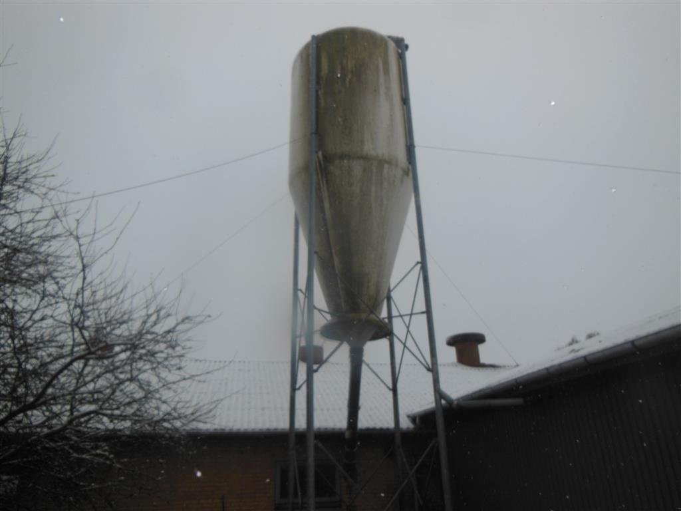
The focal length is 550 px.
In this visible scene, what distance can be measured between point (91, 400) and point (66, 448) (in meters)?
0.51

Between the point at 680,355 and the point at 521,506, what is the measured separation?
11.1ft

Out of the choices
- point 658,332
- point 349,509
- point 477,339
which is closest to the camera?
point 658,332

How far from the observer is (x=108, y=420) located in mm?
5809

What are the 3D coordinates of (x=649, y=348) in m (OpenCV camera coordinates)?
(3.04, 0.92, 5.43)

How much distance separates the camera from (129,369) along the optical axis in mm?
6453

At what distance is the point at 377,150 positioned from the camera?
7.64 m

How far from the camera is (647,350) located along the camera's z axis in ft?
18.0

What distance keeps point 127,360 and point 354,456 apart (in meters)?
5.19

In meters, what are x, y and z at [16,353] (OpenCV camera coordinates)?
(-3.06, 0.93, 5.22)

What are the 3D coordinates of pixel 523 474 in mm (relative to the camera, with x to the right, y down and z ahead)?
(2525, 3010, 7598)

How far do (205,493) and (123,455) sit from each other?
1.55m

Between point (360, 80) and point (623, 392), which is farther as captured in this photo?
point (360, 80)

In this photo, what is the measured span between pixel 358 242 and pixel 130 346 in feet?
10.4

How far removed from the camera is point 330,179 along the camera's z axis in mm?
7551

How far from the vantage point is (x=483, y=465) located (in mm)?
8688

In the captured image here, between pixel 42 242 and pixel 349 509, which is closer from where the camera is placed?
pixel 42 242

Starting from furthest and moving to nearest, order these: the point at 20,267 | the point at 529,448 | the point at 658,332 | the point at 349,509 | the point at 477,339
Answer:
the point at 477,339 → the point at 349,509 → the point at 529,448 → the point at 20,267 → the point at 658,332

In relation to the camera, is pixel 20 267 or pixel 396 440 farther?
pixel 396 440

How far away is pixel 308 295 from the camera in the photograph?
22.8ft

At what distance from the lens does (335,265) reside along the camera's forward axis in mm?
7523

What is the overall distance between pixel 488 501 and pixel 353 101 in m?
6.33

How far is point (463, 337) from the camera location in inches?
633
